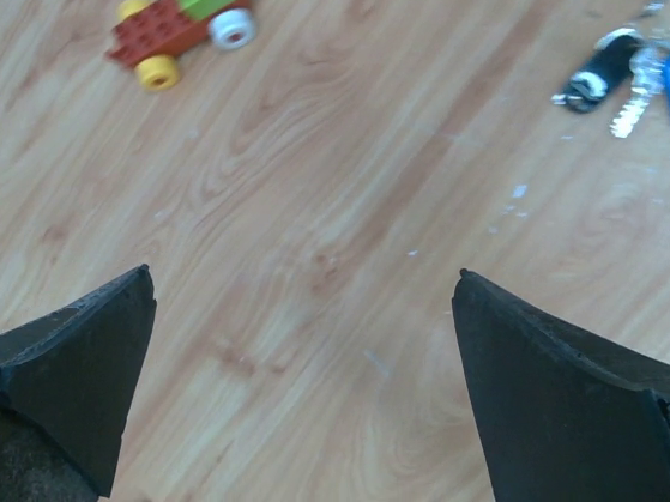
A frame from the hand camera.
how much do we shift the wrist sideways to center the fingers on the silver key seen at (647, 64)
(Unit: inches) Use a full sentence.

Relative to the jaws, the side-to-side position of the silver key seen at (647, 64) is 7.1 inches right.

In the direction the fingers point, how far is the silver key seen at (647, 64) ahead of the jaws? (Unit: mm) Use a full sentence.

Ignoring sideways offset, the silver key seen at (647, 64) is ahead of the fingertips along the gripper's pointing direction by 156 millimetres.

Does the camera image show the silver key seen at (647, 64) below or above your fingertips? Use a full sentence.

In the camera image, the silver key seen at (647, 64) is above the fingertips.

